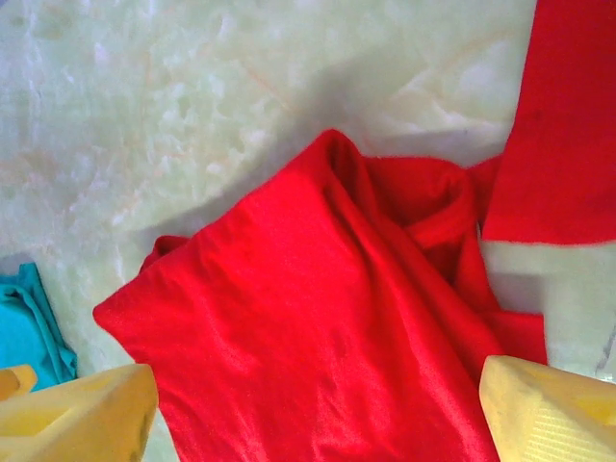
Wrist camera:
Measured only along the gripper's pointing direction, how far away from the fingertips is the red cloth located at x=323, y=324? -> approx. 8.3 cm
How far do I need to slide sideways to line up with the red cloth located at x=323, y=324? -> right by 0.5 cm
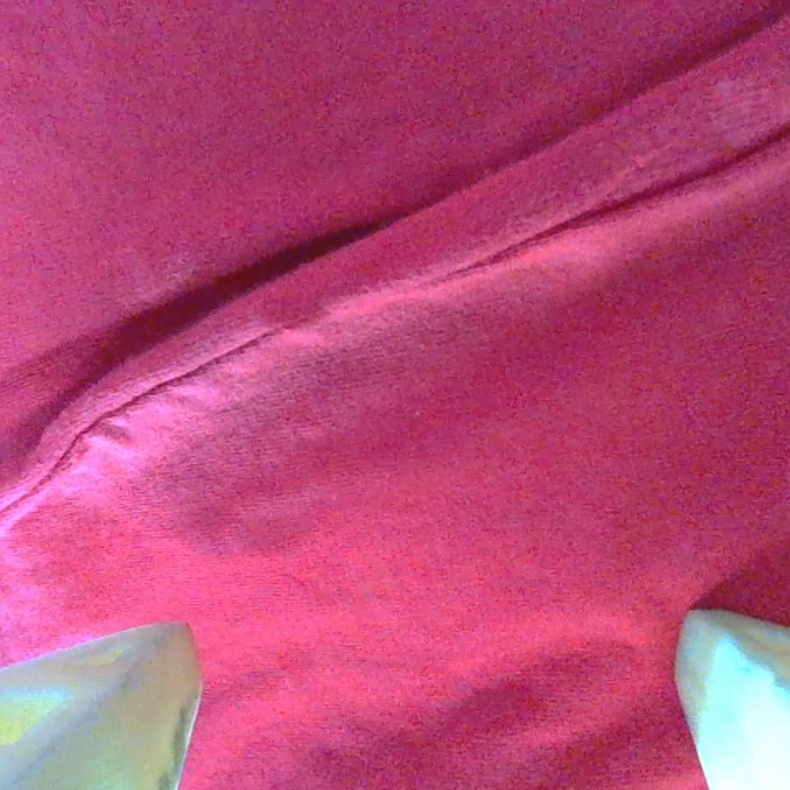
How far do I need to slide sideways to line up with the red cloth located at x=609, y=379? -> right by 2.1 cm
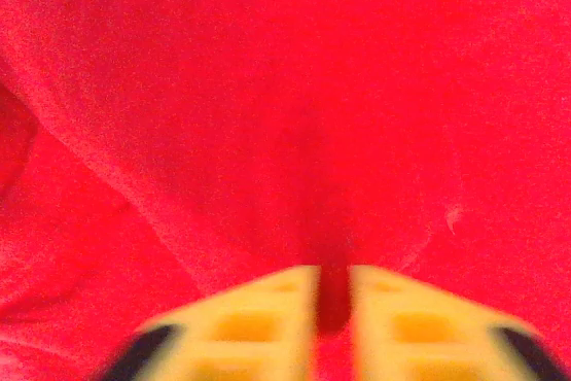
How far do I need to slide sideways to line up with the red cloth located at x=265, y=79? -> left by 2.3 cm
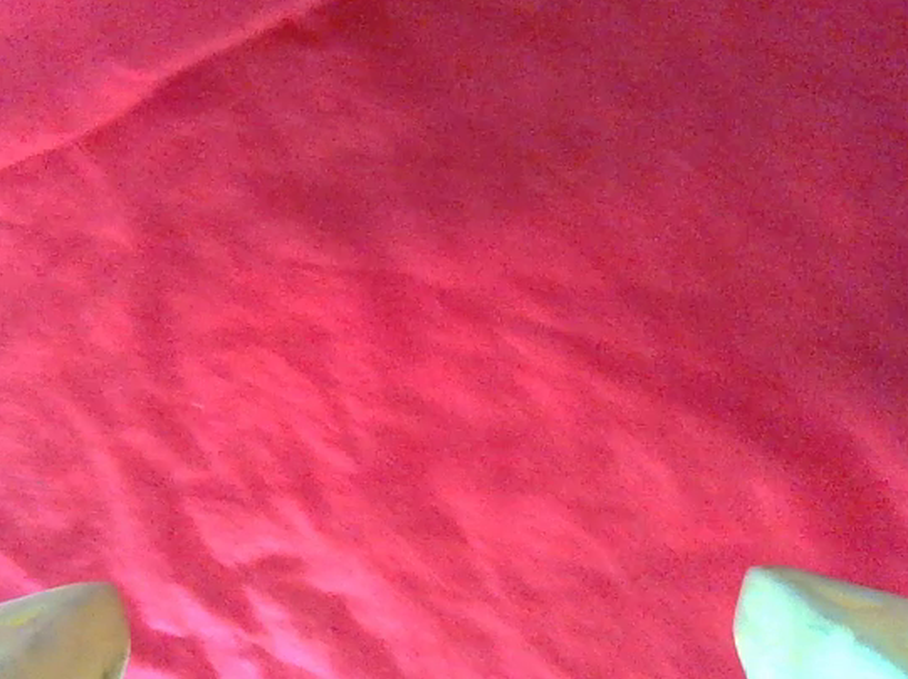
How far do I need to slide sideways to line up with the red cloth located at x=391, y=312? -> left by 0.8 cm
